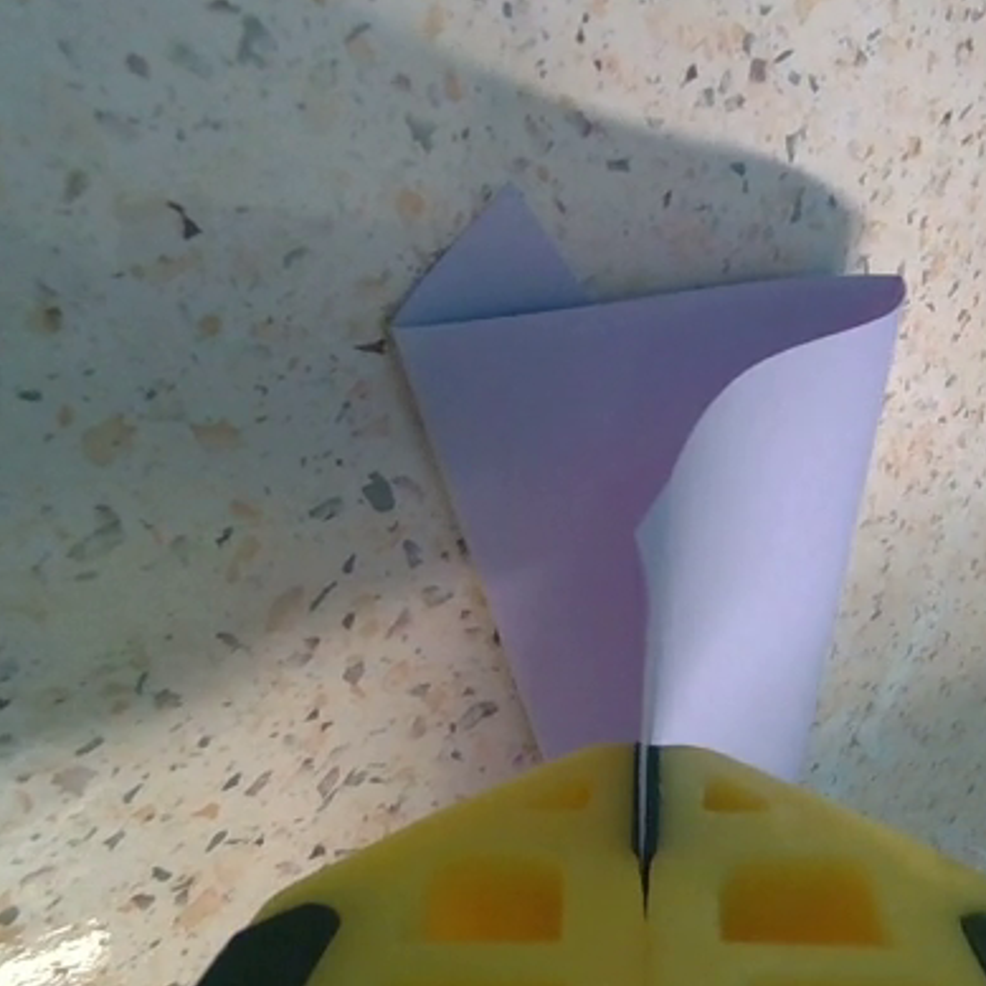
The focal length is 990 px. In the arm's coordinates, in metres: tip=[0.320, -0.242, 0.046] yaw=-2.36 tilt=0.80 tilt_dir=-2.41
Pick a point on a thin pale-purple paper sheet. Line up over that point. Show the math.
Thin pale-purple paper sheet: at (652, 457)
Where the gripper would land: (430, 628)
Offset right in the image ≈ 0.026 m
Offset up in the image ≈ 0.016 m
Image right, in the arm's axes = (cos(yaw), sin(yaw)) = (cos(-2.36), sin(-2.36)) = (-0.710, -0.704)
Image up, in the arm's axes = (-sin(yaw), cos(yaw)) = (0.704, -0.710)
Move = offset right × image right + offset up × image up = 0.026 × (-0.710, -0.704) + 0.016 × (0.704, -0.710) = (-0.007, -0.030) m
Target = tip + move = (0.320, -0.242) + (-0.007, -0.030) = (0.313, -0.272) m
Length of the move = √((-0.007)² + (-0.030)²) = 0.031 m
Lined up before moving (within 0.02 m)? 0.031 ≥ 0.02, so no
